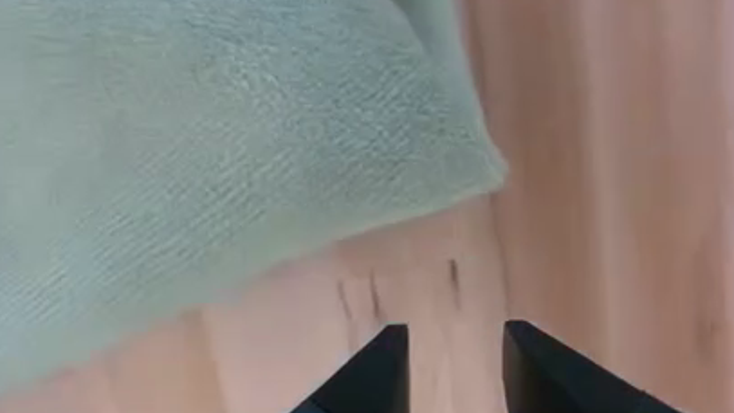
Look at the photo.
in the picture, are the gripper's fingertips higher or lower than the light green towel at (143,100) The gripper's fingertips are lower in the picture.
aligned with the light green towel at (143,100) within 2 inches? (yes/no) no
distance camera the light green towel Somewhere near 5.5 inches.
